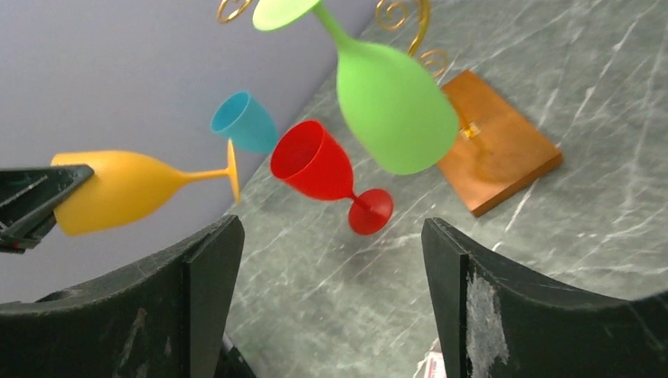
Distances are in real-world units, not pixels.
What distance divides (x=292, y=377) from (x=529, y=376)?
0.498m

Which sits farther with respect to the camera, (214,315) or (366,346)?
(366,346)

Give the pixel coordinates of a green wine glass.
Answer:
(394, 102)

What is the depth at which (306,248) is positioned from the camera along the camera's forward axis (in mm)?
609

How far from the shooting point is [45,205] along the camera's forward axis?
1.142ft

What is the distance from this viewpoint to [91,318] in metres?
0.063

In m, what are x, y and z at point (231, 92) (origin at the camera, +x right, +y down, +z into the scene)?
(-0.193, -0.184, 0.745)

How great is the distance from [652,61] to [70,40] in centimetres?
77.3

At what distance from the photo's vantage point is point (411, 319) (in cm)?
45.2

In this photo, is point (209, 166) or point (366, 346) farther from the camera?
point (209, 166)

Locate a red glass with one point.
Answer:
(322,166)

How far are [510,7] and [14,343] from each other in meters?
0.725

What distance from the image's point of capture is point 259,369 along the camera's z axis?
546 millimetres

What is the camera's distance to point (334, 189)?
47.9 centimetres

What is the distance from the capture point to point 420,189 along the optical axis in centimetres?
53.7

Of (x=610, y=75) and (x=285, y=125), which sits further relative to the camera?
(x=285, y=125)

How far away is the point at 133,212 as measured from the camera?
1.292 ft

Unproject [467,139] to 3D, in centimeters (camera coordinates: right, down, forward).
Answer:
(17.6, -6.6, 50.9)

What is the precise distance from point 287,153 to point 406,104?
0.784 ft
